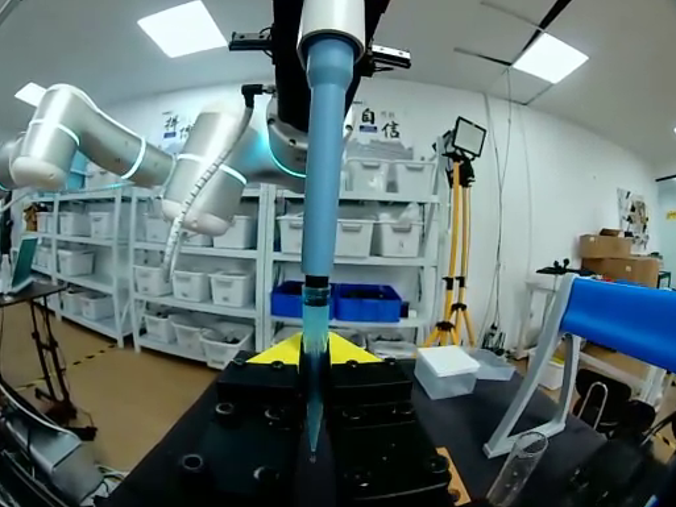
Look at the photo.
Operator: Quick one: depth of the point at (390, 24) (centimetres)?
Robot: Roughly 151cm
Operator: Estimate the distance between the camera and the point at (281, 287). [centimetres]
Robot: Roughly 204cm
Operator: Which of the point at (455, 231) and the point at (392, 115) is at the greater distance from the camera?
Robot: The point at (392, 115)
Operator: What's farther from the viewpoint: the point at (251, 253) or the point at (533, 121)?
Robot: The point at (533, 121)
